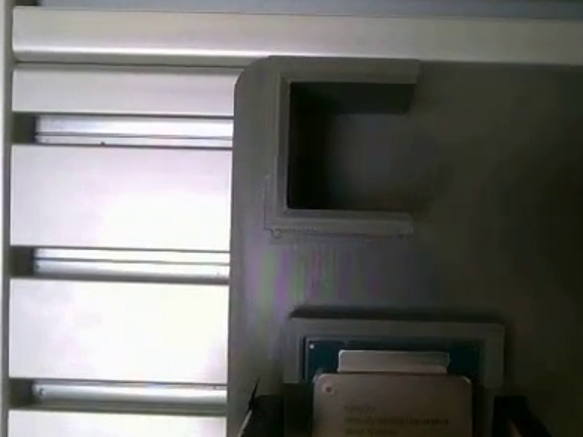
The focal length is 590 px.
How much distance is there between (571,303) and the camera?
16.1 cm

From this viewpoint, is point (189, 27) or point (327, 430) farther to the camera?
point (189, 27)

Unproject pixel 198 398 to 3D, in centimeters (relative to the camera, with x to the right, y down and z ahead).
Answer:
(-2.8, 5.4, 17.8)

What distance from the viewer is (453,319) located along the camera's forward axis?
0.165m

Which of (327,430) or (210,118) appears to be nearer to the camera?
(327,430)

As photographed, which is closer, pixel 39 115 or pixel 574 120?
pixel 574 120

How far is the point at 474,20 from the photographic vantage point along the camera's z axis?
0.551ft

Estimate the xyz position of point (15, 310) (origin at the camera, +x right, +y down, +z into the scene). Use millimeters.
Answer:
(-82, 28, 182)

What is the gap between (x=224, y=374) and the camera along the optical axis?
176 millimetres

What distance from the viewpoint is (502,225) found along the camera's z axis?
0.162 m

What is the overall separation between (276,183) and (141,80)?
71 millimetres

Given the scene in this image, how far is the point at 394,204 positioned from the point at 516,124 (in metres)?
0.041

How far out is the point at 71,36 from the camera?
179mm

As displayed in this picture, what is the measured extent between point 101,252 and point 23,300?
0.027m

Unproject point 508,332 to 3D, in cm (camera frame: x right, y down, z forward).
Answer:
(6.3, 3.3, 16.5)

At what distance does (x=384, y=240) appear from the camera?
16.5 centimetres

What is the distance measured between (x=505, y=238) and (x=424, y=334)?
0.036 metres

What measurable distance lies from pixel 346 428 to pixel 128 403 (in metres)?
0.069

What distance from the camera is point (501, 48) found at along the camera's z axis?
0.548 ft

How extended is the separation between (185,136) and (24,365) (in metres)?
0.084

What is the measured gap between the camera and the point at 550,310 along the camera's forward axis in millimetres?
161
